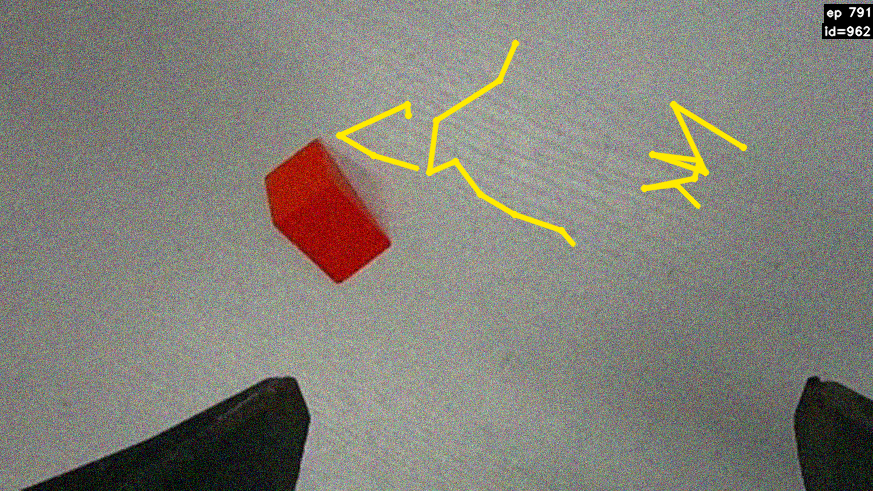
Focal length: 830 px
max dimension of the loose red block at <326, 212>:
4.6 cm
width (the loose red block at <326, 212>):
2.8 cm
